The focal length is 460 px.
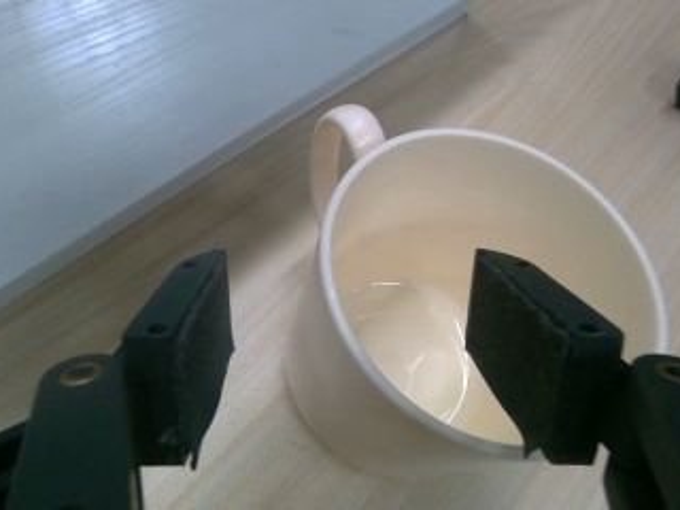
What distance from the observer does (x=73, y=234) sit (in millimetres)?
169

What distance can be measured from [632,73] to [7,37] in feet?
1.16

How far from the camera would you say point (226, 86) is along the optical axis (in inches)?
8.48

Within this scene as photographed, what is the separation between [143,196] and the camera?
0.18 m

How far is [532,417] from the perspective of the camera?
0.270ft

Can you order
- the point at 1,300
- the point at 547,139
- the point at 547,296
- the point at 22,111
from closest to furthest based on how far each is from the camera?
the point at 547,296 < the point at 1,300 < the point at 22,111 < the point at 547,139

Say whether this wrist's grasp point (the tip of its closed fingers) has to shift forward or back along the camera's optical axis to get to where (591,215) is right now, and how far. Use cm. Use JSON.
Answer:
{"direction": "forward", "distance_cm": 2.0}

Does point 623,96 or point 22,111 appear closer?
point 22,111

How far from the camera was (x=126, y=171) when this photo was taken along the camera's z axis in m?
0.19

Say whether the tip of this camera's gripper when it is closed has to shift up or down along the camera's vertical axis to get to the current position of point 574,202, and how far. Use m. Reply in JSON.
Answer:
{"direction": "up", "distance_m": 0.022}

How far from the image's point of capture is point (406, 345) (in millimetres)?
192

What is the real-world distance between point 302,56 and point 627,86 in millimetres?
205

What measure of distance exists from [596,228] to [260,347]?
121mm

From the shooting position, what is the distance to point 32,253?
0.16m

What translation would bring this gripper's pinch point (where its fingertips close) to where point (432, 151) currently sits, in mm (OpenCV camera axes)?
(26, -38, 23)

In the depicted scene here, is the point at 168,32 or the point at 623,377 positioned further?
the point at 168,32

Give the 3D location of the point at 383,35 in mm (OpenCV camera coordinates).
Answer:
(23, -119, 251)

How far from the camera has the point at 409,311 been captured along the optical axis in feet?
0.65

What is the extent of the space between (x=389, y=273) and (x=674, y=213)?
0.17m

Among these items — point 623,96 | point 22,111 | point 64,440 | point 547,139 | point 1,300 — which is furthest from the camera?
point 623,96

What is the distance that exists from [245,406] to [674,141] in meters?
0.28

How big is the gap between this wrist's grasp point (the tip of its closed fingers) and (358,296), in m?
0.08

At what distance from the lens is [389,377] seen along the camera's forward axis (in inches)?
7.27

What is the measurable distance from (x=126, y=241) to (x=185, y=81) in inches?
3.20

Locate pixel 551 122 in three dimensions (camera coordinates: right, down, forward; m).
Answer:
(0.119, -0.075, 0.268)

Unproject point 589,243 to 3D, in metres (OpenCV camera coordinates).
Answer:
(0.071, -0.003, 0.137)

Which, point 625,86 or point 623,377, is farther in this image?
point 625,86
